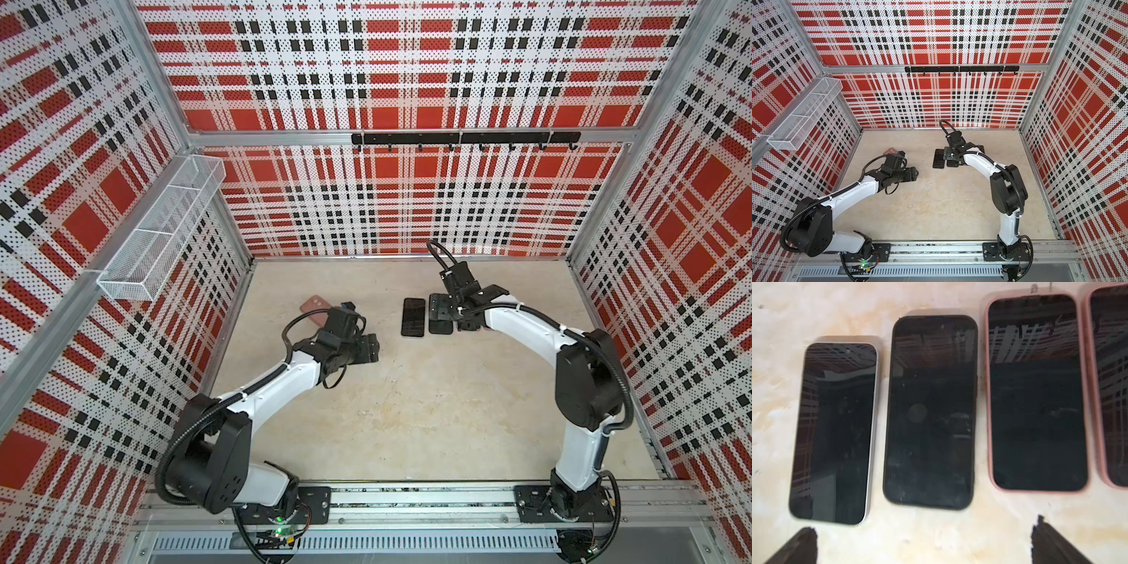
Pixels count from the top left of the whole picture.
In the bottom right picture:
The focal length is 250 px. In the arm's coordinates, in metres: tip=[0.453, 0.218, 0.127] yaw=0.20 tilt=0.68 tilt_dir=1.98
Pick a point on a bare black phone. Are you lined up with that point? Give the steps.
Bare black phone: at (930, 412)
Spot straight below the gripper: (943, 501)
Offset right in the picture: about -0.009 m
Offset up in the picture: about 0.067 m
Picture right, in the arm's axes = (cos(yaw), sin(yaw)) = (cos(0.20), sin(0.20)) = (0.980, 0.199)
Picture up, in the arm's axes = (-sin(yaw), cos(yaw)) = (-0.199, 0.980)
Move = offset right * picture right + offset up * picture up = -0.009 * (0.980, 0.199) + 0.067 * (-0.199, 0.980) = (-0.022, 0.064) m
New position = tip + move = (0.453, 0.218) + (-0.022, 0.064) = (0.431, 0.282) m
Length of the move = sqrt((-0.022)^2 + 0.064^2) = 0.068 m
Lined up (within 0.02 m)? 0.068 >= 0.02, so no
